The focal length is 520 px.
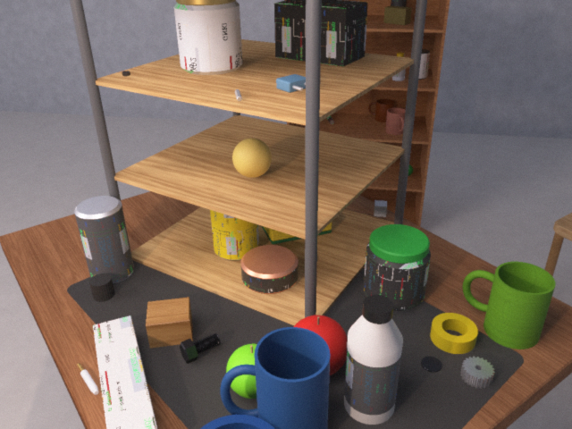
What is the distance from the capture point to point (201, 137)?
0.907m

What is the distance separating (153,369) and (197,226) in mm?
331

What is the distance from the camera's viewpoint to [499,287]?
642 mm

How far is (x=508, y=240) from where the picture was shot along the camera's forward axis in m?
2.336

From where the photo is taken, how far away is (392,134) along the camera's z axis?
224.1 cm

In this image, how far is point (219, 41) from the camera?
2.276 ft

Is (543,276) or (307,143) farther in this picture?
(543,276)

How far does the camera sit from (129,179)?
76.4 centimetres

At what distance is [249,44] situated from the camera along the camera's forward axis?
2.920ft

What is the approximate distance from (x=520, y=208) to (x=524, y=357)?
2.137m

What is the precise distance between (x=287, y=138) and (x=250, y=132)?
2.79 inches

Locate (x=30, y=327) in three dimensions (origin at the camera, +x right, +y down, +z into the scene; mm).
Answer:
(-925, 409, 1880)

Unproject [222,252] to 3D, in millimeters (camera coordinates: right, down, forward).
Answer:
(-100, 60, 820)

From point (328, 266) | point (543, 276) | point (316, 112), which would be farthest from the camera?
point (328, 266)

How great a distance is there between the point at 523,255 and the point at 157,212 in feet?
5.856

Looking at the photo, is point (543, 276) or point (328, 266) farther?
point (328, 266)

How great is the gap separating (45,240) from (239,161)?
0.409 meters

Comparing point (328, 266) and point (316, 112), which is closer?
point (316, 112)

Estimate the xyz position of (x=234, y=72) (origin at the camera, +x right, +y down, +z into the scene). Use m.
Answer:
(-0.072, -0.198, 0.726)

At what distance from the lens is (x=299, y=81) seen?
2.099 ft

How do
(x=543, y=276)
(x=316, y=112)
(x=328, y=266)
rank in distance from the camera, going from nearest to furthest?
(x=316, y=112) < (x=543, y=276) < (x=328, y=266)

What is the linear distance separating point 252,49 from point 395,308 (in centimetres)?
46.9

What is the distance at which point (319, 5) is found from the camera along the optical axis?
1.593ft
